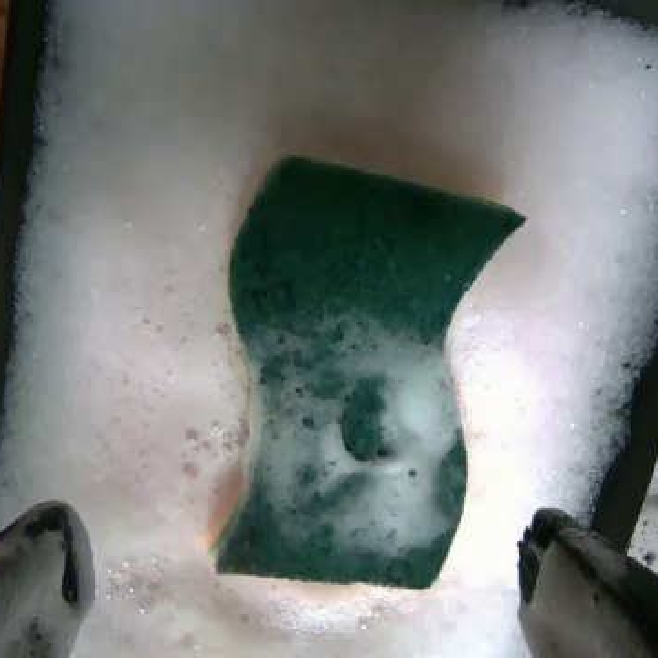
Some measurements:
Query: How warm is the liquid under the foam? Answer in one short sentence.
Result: The photo can't show how warm it is.
Query: Can you tell me how I should move the hand, sideways, vertically and forward or back, to get to the sponge near (351, 329) in centimeters? No need to be exact.
Result: 1 cm to the right, 0 cm up, 7 cm forward
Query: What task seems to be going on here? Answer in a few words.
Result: Picking up a sponge from soapy water
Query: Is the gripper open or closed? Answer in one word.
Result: Open
